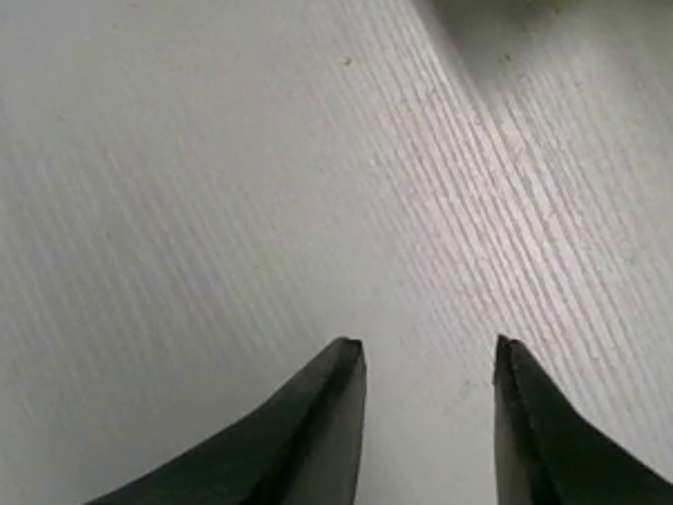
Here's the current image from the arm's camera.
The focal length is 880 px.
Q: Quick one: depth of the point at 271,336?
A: 0.292 m
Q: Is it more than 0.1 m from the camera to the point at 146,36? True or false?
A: true
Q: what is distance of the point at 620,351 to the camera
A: 0.286 m
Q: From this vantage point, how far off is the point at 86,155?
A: 0.298 m
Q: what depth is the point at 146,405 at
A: 0.292 m
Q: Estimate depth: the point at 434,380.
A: 0.289 m
